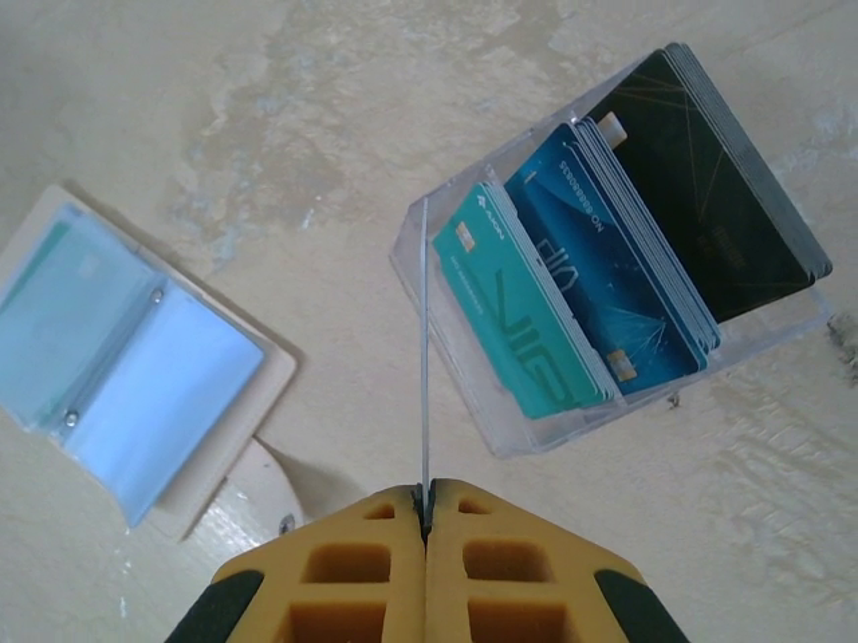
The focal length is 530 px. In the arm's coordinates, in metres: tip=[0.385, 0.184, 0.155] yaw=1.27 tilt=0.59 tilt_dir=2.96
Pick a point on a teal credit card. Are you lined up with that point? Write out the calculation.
Teal credit card: pixel (540, 355)
Where the gripper would land: (457, 433)
Offset right in the image ≈ 0.032 m
Offset up in the image ≈ 0.032 m
Image right, in the arm's axes = (cos(yaw), sin(yaw)) = (cos(1.27), sin(1.27)) = (0.296, 0.955)
Image up, in the arm's axes = (-sin(yaw), cos(yaw)) = (-0.955, 0.296)
Move = offset right × image right + offset up × image up = 0.032 × (0.296, 0.955) + 0.032 × (-0.955, 0.296) = (-0.021, 0.040) m
New position = tip + move = (0.385, 0.184) + (-0.021, 0.040) = (0.364, 0.224) m
Length of the move = √((-0.021)² + 0.040²) = 0.045 m
Lined up (within 0.02 m)? 0.045 ≥ 0.02, so no
